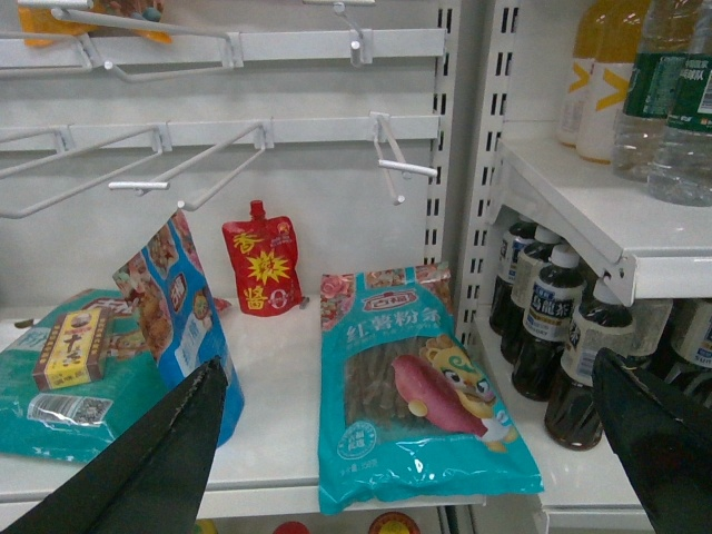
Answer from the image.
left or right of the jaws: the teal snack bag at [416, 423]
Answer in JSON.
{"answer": "right"}
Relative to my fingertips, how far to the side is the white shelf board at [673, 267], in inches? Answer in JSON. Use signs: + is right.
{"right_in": 8.1}
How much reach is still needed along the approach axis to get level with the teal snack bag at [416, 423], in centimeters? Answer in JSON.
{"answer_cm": 22.7}
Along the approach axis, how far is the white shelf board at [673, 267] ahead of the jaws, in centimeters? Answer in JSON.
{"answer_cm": 19.2}
